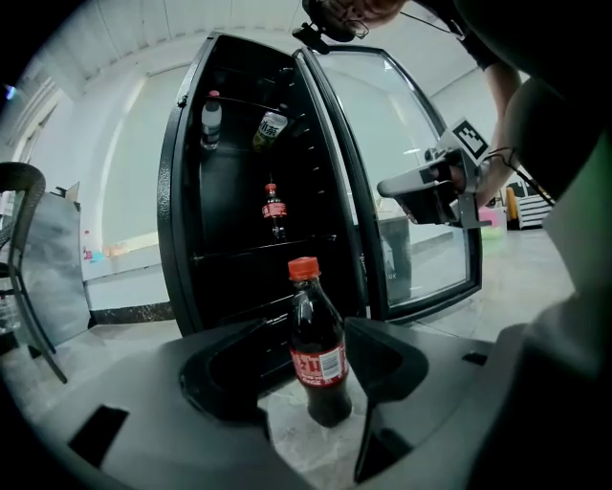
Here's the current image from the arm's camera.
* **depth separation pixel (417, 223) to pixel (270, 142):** 28 cm
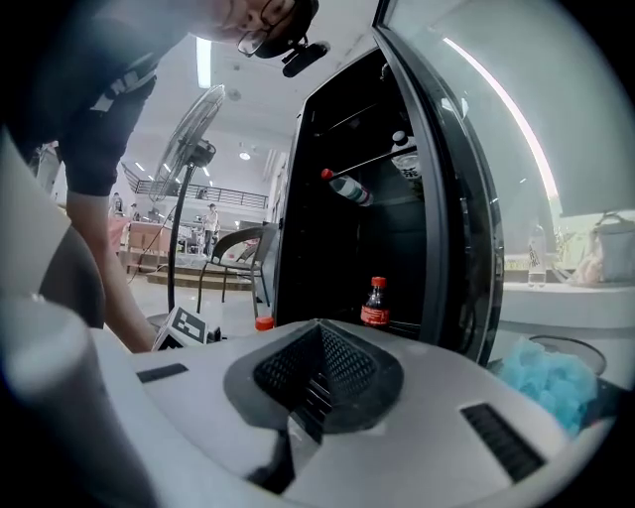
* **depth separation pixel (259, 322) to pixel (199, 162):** 44 cm
